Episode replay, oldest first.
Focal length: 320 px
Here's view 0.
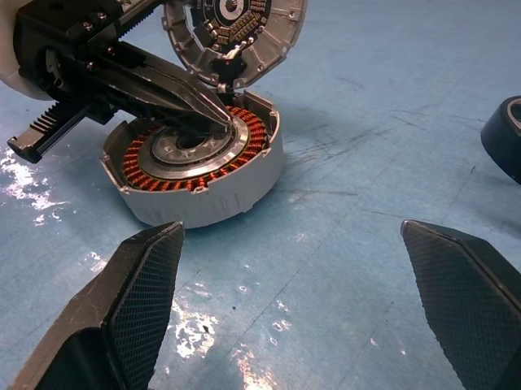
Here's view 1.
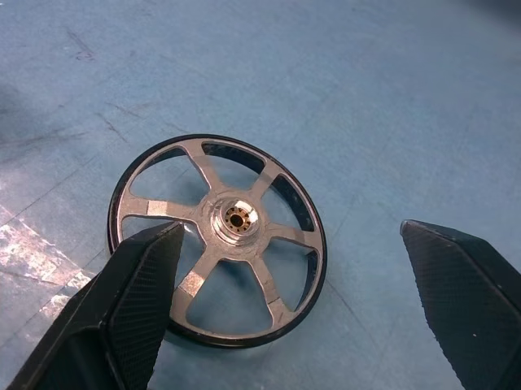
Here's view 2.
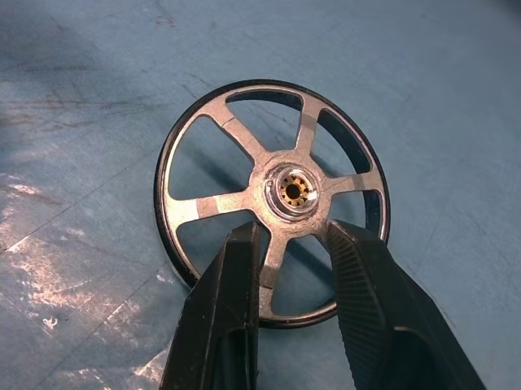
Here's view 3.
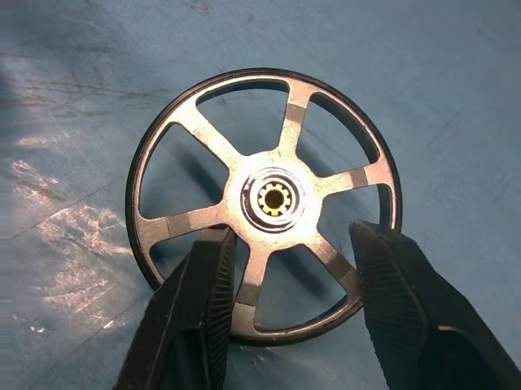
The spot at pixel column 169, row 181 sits 4.7 inches from the camera.
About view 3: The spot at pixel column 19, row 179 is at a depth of 4.1 inches.
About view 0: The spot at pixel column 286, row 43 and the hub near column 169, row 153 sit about 3.4 inches from each other.
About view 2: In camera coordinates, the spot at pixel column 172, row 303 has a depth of 4.2 inches.
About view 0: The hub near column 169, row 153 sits 6.5 inches from the camera.
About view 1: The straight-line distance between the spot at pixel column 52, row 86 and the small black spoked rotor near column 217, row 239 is 5.1 inches.
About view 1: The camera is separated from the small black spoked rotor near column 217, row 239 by 4.4 inches.
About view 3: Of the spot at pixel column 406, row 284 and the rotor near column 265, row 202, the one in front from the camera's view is the spot at pixel column 406, row 284.
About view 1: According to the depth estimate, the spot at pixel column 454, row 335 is 3.0 inches from the camera.
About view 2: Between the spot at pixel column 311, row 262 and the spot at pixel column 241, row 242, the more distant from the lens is the spot at pixel column 311, row 262.
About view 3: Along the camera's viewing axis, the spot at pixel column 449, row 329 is 2.3 inches out.
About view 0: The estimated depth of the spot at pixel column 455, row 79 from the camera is 9.1 inches.
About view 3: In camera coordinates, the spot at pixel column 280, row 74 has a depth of 3.8 inches.
